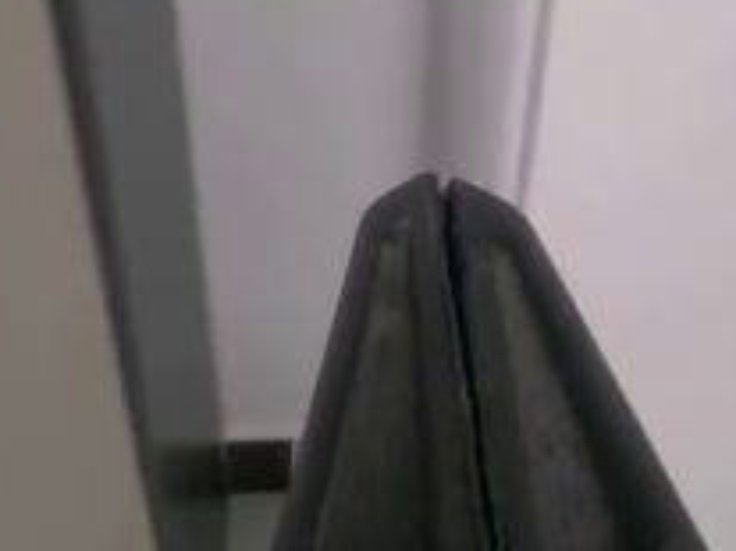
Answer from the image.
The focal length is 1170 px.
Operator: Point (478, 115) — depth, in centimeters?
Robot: 59.1 cm
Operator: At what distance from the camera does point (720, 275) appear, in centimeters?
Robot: 56.7 cm
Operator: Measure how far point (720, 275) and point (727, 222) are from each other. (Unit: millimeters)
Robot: 33 mm
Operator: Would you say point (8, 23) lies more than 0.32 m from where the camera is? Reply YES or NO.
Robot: YES
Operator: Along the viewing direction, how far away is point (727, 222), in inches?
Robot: 21.5 in
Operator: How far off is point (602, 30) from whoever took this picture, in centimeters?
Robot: 48.1 cm
